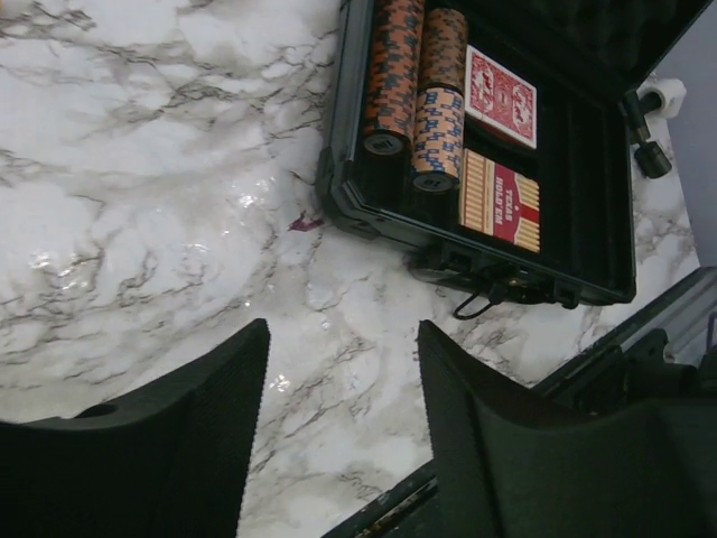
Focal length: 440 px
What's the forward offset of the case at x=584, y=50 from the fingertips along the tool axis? 33.7 centimeters.
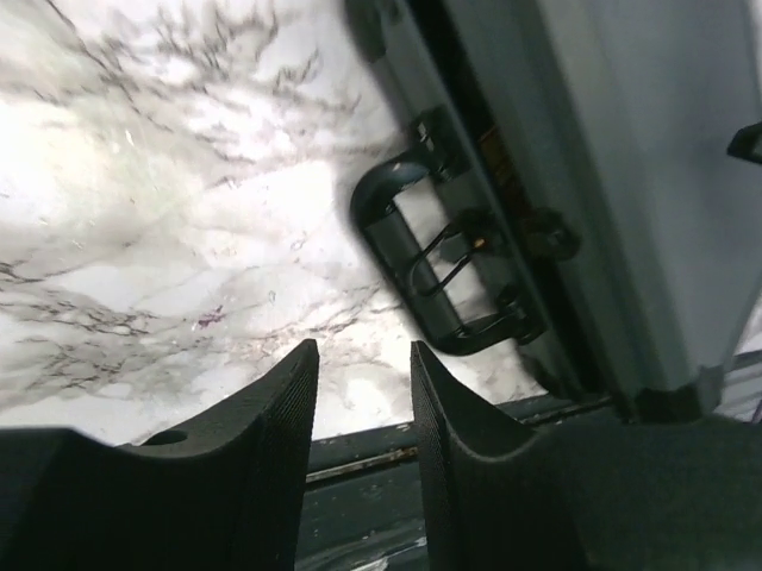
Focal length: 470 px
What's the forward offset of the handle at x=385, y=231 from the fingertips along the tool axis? 11.0 centimeters.
